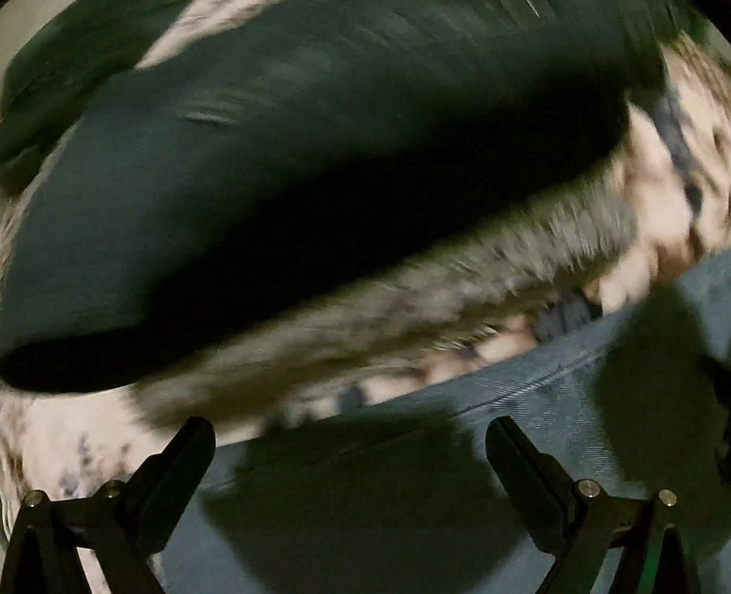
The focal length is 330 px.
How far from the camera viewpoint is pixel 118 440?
15.0cm

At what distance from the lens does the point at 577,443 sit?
0.316 feet

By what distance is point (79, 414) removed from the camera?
0.17 meters

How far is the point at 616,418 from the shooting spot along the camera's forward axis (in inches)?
3.73

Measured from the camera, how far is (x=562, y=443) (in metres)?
0.10

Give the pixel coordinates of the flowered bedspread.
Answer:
(678, 174)

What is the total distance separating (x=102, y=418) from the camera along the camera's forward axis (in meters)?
0.16

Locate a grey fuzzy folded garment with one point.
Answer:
(401, 302)

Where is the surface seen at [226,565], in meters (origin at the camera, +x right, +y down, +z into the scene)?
(-0.072, 0.140, 0.115)

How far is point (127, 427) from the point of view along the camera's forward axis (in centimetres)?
15.1

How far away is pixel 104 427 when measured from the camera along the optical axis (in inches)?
6.10
